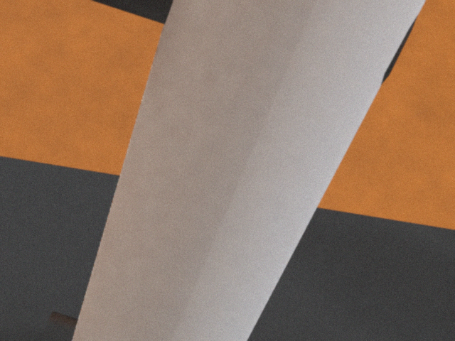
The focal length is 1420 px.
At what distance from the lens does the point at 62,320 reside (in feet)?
2.536

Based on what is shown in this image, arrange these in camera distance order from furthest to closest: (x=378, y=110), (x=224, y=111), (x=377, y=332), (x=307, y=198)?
(x=378, y=110) > (x=377, y=332) > (x=307, y=198) > (x=224, y=111)

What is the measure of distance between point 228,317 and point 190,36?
0.169 meters

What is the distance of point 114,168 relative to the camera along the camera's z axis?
1.998 metres

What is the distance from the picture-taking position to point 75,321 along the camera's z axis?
77.8 cm

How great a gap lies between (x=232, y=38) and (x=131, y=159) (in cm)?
11.5

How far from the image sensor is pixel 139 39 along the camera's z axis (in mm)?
2093

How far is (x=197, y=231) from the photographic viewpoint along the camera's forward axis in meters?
0.531

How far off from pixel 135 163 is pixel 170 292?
6.3 cm

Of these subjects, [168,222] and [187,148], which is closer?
[187,148]

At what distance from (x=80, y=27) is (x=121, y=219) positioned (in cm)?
154.1

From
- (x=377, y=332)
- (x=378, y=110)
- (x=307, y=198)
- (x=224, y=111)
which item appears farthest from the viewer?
(x=378, y=110)

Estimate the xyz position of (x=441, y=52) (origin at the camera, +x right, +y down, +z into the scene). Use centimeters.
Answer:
(32.9, -18.1, 218.1)

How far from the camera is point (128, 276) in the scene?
58.5 cm

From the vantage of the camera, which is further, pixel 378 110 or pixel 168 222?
pixel 378 110

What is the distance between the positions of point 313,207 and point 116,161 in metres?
1.467

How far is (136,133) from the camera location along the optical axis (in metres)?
0.532

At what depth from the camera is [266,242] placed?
53.9 cm

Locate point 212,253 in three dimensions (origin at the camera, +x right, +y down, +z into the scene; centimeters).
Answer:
(-0.6, 3.2, 54.0)

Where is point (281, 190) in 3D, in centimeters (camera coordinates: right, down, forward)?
(1.9, 0.7, 50.4)

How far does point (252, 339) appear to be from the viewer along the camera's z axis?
36.20 inches

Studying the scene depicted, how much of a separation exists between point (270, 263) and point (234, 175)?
7.6 cm

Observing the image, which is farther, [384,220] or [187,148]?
[384,220]
